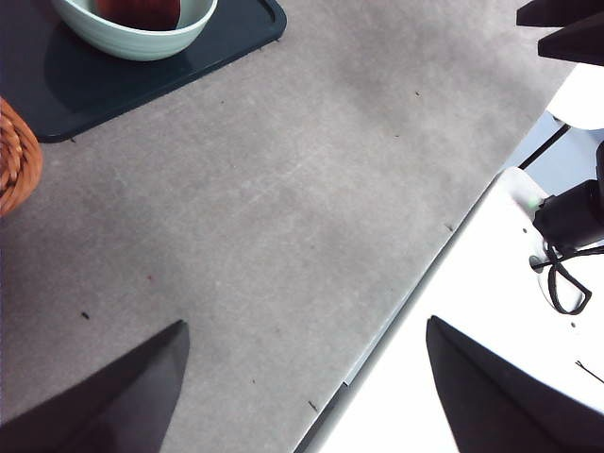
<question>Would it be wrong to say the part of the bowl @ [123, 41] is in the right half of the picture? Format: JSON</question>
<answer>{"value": "yes"}</answer>
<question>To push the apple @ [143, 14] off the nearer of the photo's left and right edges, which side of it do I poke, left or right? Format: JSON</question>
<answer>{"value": "right"}</answer>
